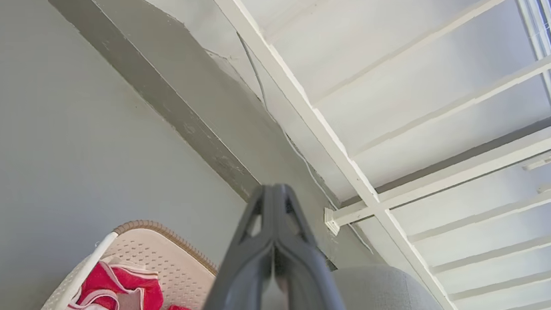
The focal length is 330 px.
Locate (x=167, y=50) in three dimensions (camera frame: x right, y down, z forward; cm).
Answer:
(-25.0, -24.0, 75.1)

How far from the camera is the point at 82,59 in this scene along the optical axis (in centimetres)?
63.1

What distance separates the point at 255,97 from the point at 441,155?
2.142 ft

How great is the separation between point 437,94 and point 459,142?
0.197 meters

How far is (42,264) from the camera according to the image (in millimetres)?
413

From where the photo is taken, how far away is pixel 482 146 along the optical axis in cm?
108.2

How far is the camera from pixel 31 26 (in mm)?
566

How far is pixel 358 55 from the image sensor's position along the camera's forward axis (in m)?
1.004

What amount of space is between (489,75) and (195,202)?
2.882 ft

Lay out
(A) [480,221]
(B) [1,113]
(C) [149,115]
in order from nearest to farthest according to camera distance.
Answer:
(B) [1,113]
(C) [149,115]
(A) [480,221]

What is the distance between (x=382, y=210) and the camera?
100.3 centimetres

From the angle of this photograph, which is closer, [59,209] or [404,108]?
[59,209]

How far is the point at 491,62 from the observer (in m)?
0.929

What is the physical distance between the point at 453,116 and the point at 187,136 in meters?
0.804

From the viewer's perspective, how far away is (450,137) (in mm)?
1082

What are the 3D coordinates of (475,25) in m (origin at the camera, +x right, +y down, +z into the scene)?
(0.523, -0.339, 0.881)

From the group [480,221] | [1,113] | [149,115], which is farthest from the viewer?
[480,221]

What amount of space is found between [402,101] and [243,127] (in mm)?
507

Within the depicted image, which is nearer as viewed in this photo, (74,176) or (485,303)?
(74,176)

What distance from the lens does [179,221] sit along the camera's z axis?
2.118 ft

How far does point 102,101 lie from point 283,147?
56.7 cm

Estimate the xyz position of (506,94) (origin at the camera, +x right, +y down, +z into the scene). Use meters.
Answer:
(0.664, -0.174, 0.961)
